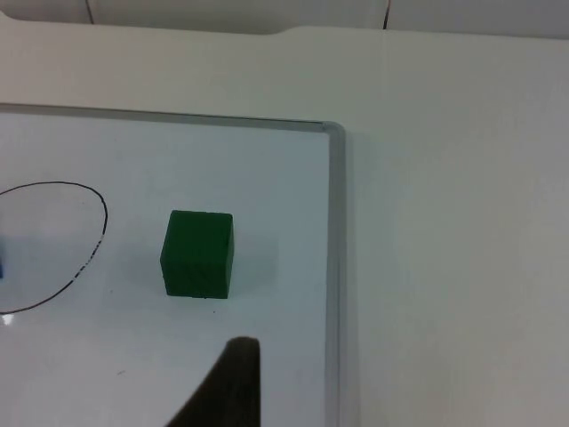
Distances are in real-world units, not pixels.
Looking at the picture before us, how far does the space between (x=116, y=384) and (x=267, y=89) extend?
0.37m

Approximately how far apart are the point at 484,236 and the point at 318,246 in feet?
0.49

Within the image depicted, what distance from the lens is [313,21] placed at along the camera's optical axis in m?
0.73

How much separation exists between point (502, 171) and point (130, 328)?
381 mm

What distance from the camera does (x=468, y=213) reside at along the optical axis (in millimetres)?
503

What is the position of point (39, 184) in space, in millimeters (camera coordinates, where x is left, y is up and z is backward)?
(229, 42, -513)

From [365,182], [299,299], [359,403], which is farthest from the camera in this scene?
[365,182]

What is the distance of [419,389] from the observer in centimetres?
39.0

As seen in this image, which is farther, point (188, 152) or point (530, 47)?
point (530, 47)

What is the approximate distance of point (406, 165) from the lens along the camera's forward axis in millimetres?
545

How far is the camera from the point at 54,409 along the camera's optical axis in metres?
0.37

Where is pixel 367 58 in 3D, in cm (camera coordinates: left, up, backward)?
(-10.4, 21.0, -67.1)

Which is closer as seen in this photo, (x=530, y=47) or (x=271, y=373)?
(x=271, y=373)

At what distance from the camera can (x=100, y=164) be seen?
0.53 m

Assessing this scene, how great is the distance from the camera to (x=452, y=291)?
44.7 centimetres

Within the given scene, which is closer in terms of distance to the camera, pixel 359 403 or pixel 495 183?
pixel 359 403

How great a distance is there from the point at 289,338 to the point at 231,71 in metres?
0.36

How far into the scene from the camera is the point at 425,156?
55.5cm

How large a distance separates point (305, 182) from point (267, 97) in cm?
14.5

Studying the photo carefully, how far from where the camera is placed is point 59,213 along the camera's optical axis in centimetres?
49.0

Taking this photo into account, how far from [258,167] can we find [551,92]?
361 mm

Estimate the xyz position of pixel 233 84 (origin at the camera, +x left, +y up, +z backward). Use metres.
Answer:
(0.058, 0.168, -0.629)

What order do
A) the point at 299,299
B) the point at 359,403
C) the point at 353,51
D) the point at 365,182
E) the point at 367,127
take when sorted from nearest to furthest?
the point at 359,403 < the point at 299,299 < the point at 365,182 < the point at 367,127 < the point at 353,51
